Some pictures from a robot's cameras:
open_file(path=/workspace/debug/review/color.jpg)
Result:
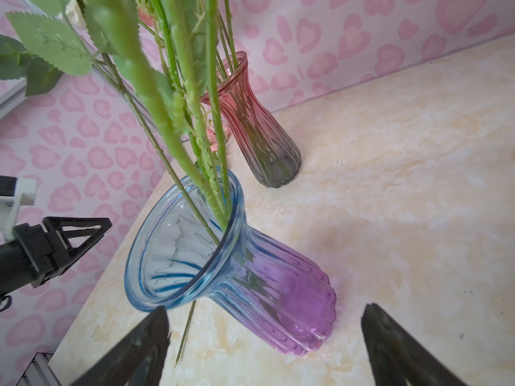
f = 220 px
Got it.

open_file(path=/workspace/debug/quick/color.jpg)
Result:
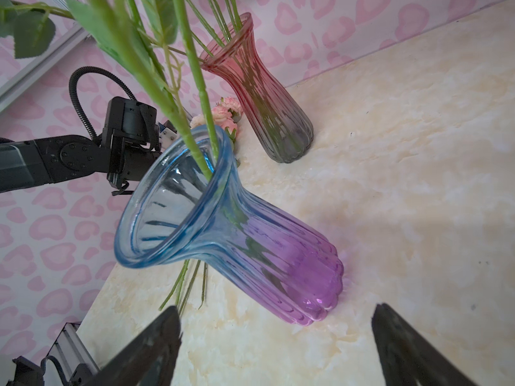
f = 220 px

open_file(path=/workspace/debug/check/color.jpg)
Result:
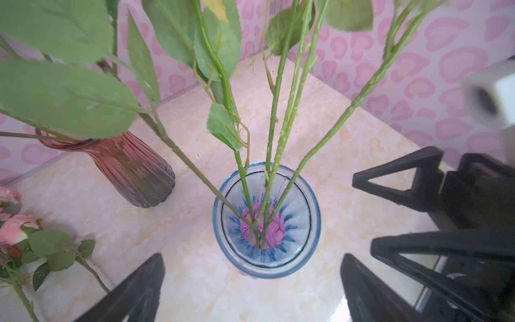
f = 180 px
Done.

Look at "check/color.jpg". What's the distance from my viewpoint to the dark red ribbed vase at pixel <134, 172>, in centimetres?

That's 30.5 centimeters.

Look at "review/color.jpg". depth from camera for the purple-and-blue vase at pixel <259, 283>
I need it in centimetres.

Close to 17.2 centimeters.

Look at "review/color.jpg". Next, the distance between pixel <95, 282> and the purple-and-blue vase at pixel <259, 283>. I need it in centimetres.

Estimated: 76.3 centimeters.

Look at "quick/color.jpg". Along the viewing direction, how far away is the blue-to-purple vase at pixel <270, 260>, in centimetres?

17.7 centimeters or so.

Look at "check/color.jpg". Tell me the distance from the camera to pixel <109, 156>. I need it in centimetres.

Roughly 26.0 centimeters from the viewpoint.

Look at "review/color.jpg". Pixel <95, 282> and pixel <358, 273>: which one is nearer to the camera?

I'd say pixel <358, 273>.

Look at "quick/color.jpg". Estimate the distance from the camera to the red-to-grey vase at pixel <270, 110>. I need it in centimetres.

The depth is 35.7 centimeters.

